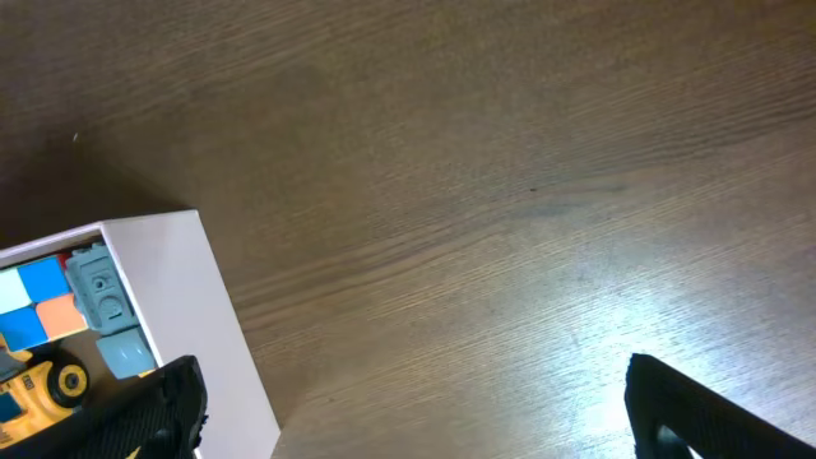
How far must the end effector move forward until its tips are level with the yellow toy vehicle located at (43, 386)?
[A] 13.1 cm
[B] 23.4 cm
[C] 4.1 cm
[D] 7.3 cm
A
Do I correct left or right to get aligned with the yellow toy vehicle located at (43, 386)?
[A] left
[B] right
A
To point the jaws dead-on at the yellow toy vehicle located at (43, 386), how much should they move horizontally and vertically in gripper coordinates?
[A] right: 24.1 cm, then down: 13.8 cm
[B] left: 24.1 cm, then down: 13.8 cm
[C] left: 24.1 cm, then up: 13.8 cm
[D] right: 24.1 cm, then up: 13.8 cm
B
